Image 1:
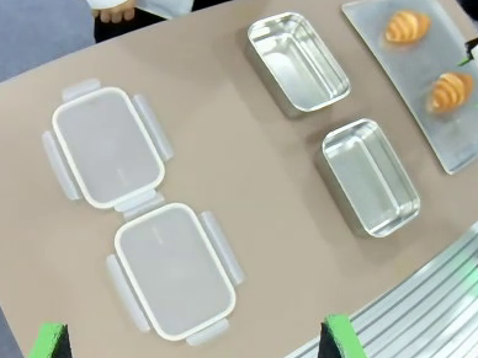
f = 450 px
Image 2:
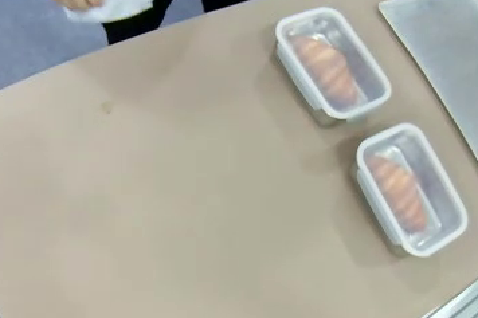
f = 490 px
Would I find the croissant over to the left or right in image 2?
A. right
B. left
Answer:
A
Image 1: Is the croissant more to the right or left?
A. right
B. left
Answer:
A
